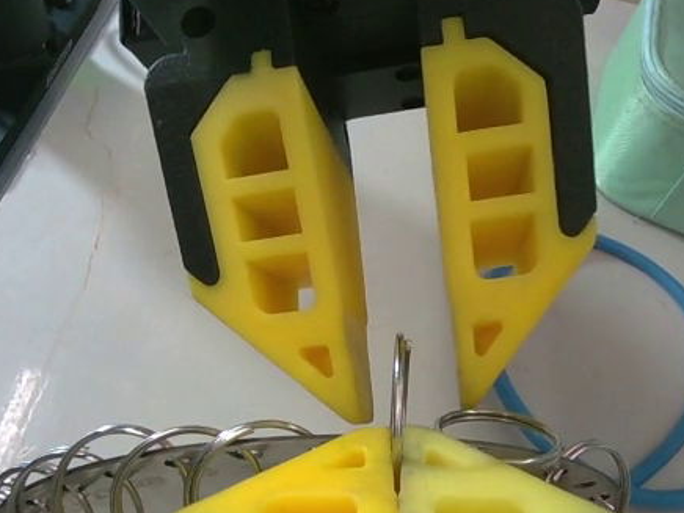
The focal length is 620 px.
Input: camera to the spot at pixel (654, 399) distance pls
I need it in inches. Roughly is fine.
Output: 12 in, roughly.
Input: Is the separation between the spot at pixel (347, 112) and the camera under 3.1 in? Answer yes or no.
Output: no
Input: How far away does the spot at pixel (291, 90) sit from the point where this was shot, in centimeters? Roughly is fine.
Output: The depth is 10 cm.
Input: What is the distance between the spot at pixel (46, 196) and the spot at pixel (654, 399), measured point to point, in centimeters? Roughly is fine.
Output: roughly 34 cm
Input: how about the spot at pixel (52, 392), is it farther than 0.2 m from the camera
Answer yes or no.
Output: yes
